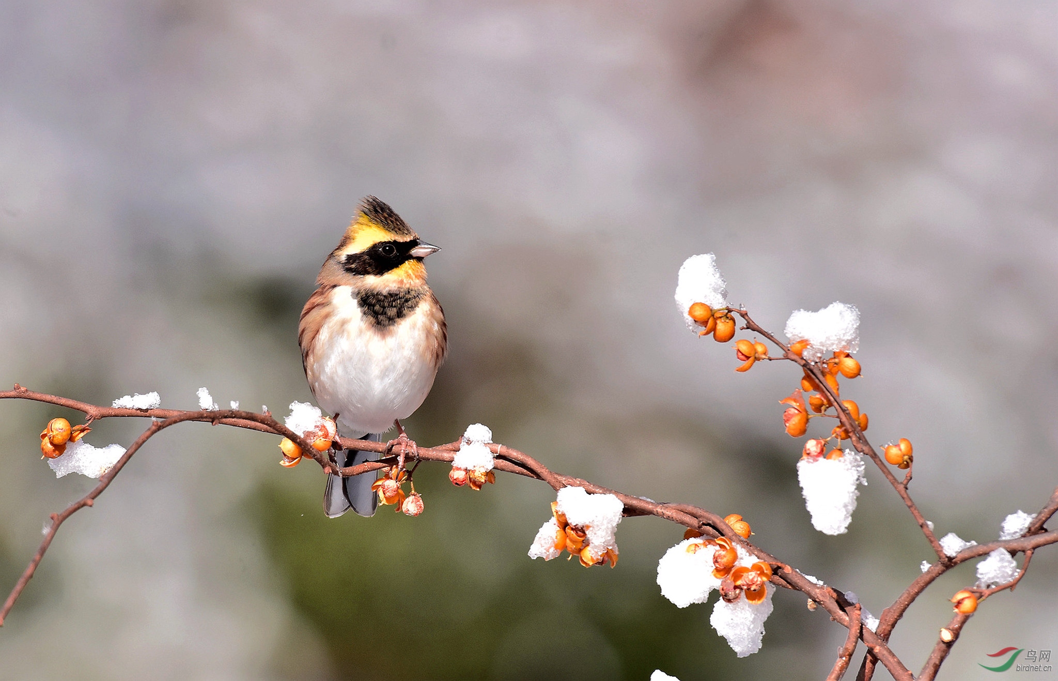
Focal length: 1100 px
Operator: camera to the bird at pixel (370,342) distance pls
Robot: It's roughly 48.5 centimetres from the lens.
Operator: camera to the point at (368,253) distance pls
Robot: It's roughly 48.3 centimetres from the lens.
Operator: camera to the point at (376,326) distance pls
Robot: It's roughly 48.5 centimetres from the lens.
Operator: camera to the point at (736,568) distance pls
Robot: It's roughly 30.7 centimetres from the lens.
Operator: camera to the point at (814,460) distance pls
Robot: It's roughly 31.0 centimetres from the lens.
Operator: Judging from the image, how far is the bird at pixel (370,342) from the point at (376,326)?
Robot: Just about 0.8 centimetres.
